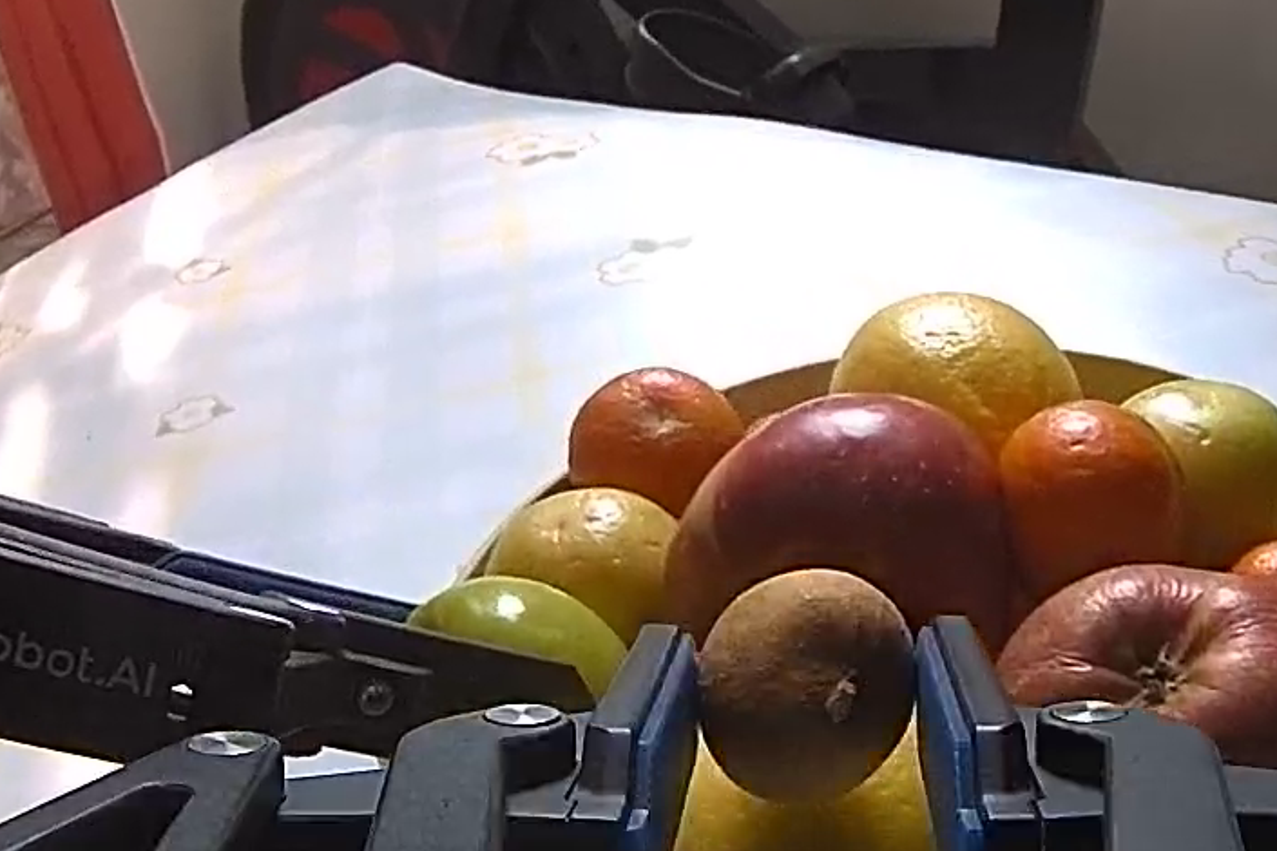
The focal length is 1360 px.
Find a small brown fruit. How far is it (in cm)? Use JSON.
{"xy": [801, 669], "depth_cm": 13.1}
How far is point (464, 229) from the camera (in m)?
0.496
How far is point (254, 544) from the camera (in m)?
0.338
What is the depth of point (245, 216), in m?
0.537
